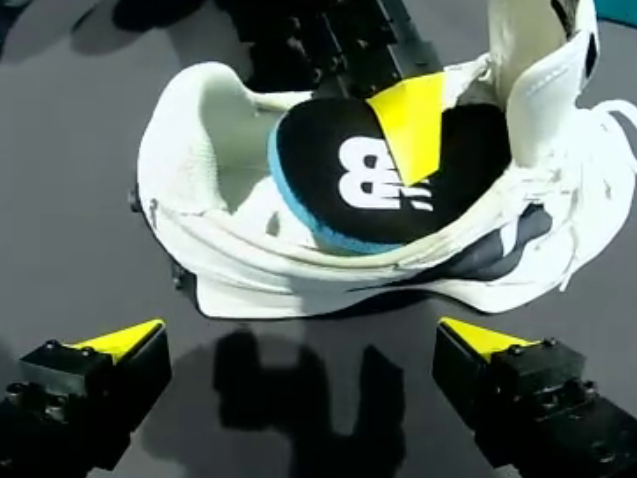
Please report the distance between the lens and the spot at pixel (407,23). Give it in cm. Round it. 11 cm.
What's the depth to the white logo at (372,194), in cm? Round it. 12 cm.
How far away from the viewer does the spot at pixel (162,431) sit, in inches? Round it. 7 in.
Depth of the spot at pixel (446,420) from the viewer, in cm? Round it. 18 cm.
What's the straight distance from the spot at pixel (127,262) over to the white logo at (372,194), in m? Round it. 0.16 m.
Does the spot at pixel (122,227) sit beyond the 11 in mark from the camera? No.
